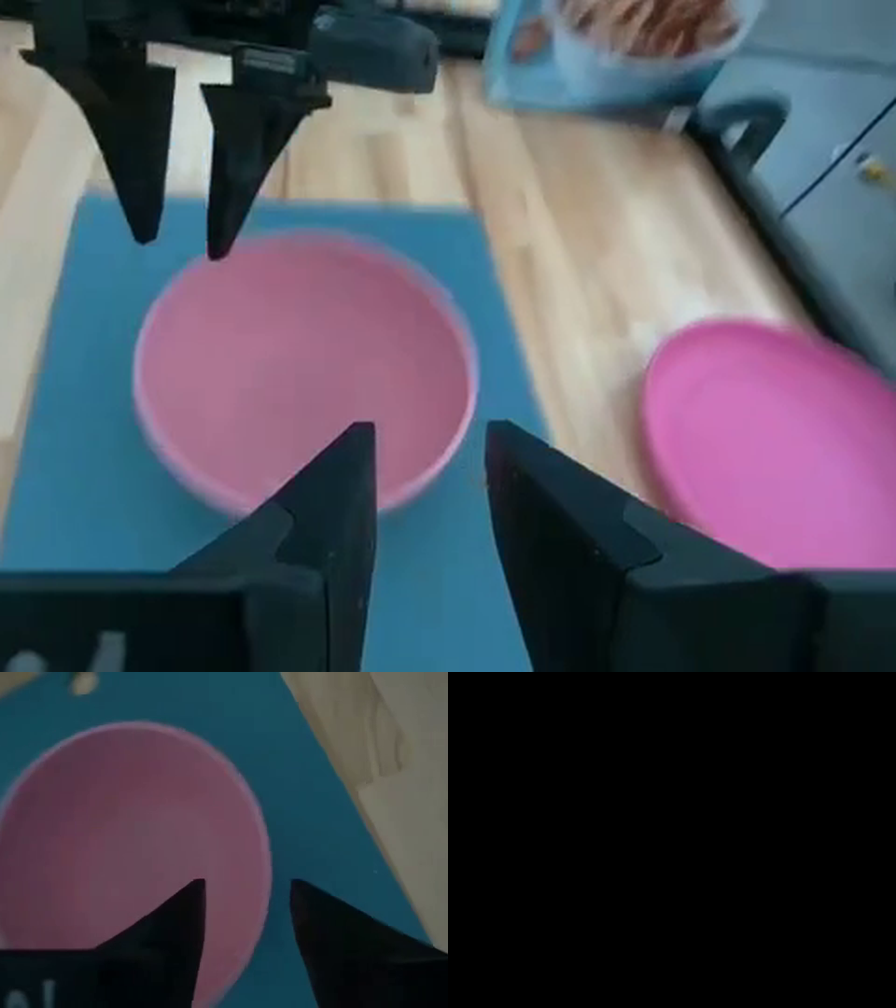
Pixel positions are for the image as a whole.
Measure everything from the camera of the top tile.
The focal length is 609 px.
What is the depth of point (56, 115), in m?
0.45
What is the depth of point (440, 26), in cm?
59.8
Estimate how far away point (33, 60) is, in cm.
21.5
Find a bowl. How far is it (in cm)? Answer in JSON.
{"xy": [305, 374], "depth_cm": 30.7}
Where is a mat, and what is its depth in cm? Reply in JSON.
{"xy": [68, 412], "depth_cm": 31.1}
